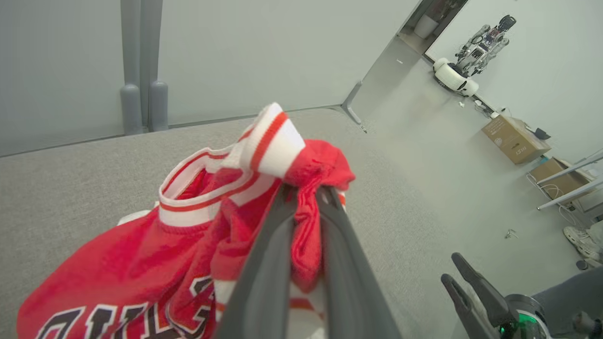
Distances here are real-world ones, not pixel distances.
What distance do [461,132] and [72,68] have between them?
2819 millimetres

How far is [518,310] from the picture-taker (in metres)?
0.24

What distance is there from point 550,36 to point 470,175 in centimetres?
243.2

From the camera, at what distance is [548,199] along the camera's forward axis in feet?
7.18

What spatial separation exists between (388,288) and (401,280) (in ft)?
0.12

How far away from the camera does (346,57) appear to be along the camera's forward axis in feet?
3.16

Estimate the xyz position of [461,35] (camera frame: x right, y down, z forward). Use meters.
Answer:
(2.347, -1.958, 3.264)

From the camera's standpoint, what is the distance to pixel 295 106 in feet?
3.39

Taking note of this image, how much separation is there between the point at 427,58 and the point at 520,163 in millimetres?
2188

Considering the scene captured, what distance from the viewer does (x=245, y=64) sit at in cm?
68.3

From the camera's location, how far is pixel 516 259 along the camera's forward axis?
1.35 meters

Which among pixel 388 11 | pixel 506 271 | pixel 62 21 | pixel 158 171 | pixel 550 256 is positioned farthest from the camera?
pixel 550 256

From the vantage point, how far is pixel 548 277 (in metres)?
1.39

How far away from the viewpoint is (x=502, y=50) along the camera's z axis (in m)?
2.94

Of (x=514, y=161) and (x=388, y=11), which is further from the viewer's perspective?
(x=514, y=161)

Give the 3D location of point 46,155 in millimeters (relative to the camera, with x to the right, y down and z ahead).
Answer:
(-296, -16, 253)

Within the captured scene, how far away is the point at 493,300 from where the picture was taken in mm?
237

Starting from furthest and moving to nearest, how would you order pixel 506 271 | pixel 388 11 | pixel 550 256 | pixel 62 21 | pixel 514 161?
pixel 514 161, pixel 550 256, pixel 506 271, pixel 388 11, pixel 62 21

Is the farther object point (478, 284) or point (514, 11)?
point (514, 11)

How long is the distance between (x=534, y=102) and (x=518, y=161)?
1.07 meters

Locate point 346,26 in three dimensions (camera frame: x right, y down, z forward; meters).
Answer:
(0.162, -0.514, 0.813)

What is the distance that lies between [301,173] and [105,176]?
28.9 cm

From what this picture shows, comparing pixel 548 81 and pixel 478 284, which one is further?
pixel 548 81
